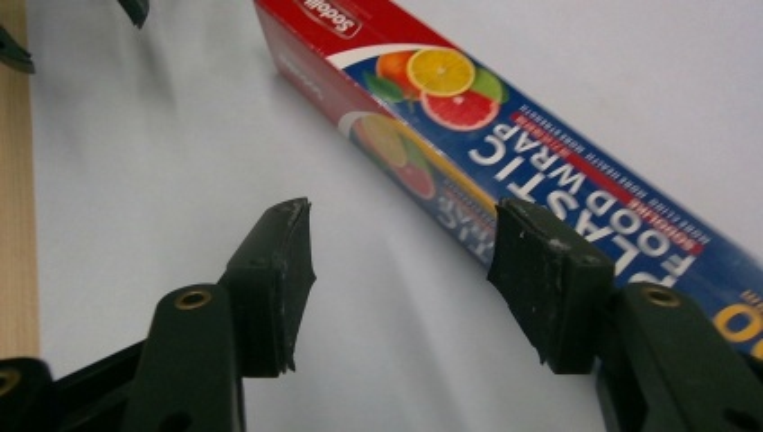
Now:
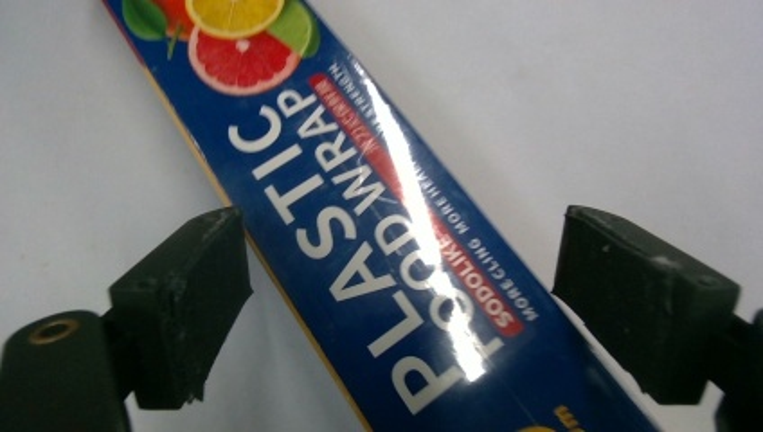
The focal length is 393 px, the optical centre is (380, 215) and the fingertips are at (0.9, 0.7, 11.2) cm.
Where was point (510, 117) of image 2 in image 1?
[604, 135]
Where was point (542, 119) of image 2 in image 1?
[628, 133]
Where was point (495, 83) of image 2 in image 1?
[586, 113]
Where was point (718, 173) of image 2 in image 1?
out of view
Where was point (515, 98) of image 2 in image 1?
[604, 121]
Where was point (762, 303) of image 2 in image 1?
out of view
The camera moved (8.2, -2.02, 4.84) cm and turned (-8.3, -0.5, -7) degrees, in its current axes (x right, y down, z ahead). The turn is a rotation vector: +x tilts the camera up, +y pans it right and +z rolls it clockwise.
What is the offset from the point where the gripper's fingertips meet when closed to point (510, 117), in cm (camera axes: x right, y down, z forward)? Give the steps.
Same point in image 1: (604, 135)
Lens distortion: small
With the camera's turn undone = (604, 135) rotated by (8.3, 0.5, 7) degrees = (629, 103)
Parallax in x = 629 - 510 = 119 px
Pixels from centre = 629 - 380 = 249 px
Depth = (focal length * move right - pixels from centre * move ahead) / parallax = (393 * 8.2 - 249 * 4.84) / 119 = (3222.6 - 1205.16) / 119 = 2017.44 / 119 = 17.0 cm
Right of the camera = (x - centre x) * depth / focal length = (510 - 380) * 17.0 / 393 = 5.6 cm
Down from the camera = (y - centre y) * depth / focal length = (117 - 215) * 17.0 / 393 = -4.2 cm
Offset = (right, down, depth) - fingertips = (5.6, -4.2, 17.0) - (0.9, 0.7, 11.2) = (4.7, -4.9, 5.8) cm
Would closing now pinch that exact spot? no
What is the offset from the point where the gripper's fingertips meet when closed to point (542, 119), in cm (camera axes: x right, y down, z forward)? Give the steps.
Same point in image 1: (628, 133)
Lens distortion: small
With the camera's turn undone = (628, 133) rotated by (8.3, 0.5, 7) degrees = (654, 104)
Parallax in x = 654 - 542 = 112 px
Pixels from centre = 654 - 380 = 274 px
Depth = (focal length * move right - pixels from centre * move ahead) / parallax = (393 * 8.2 - 274 * 4.84) / 112 = (3222.6 - 1326.16) / 112 = 1896.44 / 112 = 16.9 cm
Right of the camera = (x - centre x) * depth / focal length = (542 - 380) * 16.9 / 393 = 7.0 cm
Down from the camera = (y - centre y) * depth / focal length = (119 - 215) * 16.9 / 393 = -4.1 cm
Offset = (right, down, depth) - fingertips = (7.0, -4.1, 16.9) - (0.9, 0.7, 11.2) = (6.1, -4.8, 5.7) cm
Would closing now pinch that exact spot? no
